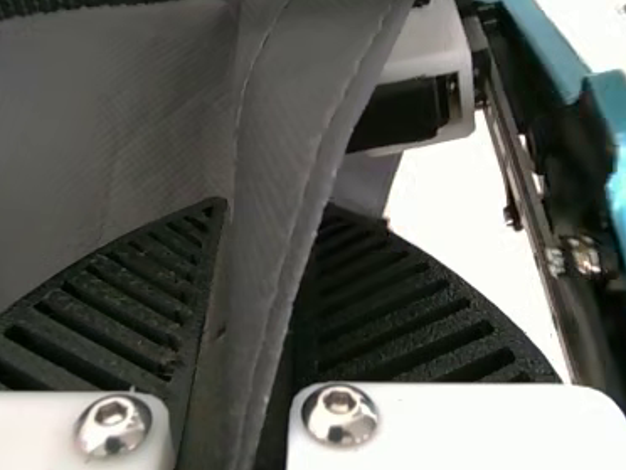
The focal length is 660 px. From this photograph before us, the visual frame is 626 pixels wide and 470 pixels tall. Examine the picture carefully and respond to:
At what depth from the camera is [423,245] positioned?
44.7 cm

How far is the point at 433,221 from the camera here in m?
0.45

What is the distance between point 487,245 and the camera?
1.542 ft

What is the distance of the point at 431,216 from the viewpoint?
45.2 centimetres

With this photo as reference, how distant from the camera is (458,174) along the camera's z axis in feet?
1.55

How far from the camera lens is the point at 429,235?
450mm
